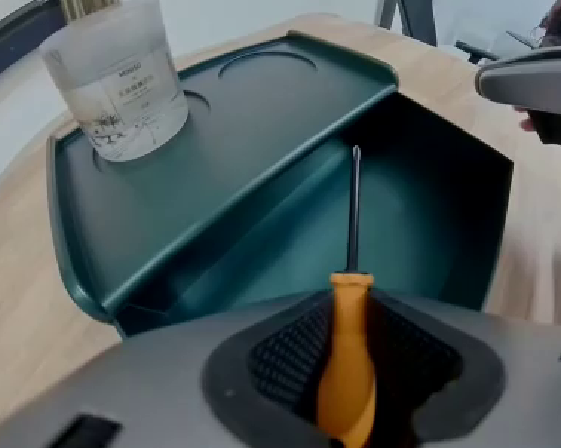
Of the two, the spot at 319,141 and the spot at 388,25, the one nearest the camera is the spot at 319,141.
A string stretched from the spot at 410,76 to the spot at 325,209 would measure 12.1 inches.
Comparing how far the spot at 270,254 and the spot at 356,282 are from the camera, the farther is the spot at 270,254.
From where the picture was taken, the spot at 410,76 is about 10.8 inches away.
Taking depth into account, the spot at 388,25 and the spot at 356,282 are 74.2 inches apart.
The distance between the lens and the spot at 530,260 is 4.8 inches.
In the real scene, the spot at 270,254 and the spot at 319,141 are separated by 3.2 inches, point to point.
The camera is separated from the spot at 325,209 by 6.5 inches.
